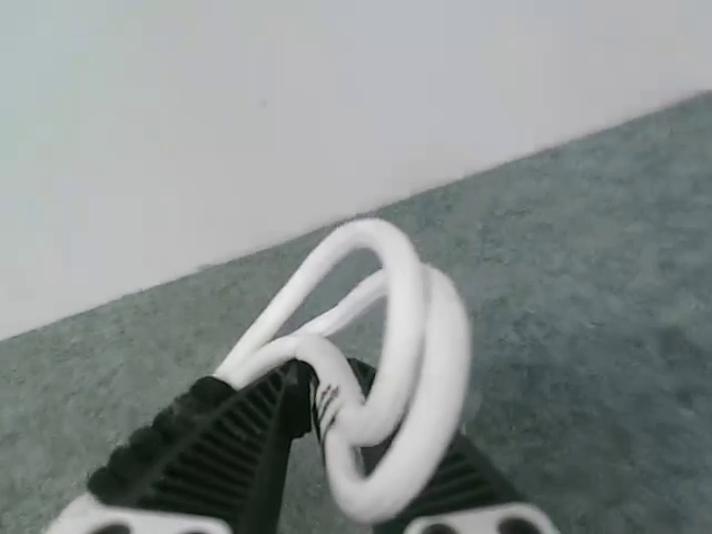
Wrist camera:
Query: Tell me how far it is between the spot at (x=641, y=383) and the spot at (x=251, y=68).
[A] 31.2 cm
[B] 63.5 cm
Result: A
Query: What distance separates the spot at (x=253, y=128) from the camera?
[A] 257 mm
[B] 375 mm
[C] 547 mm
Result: B
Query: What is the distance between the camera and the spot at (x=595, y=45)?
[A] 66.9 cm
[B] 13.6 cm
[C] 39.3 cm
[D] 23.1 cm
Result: C
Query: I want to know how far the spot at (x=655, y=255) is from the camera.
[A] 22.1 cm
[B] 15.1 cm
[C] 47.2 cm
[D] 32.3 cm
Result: D
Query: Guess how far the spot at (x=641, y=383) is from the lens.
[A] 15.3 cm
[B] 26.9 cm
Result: B
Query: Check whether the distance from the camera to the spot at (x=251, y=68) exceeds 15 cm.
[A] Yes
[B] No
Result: A
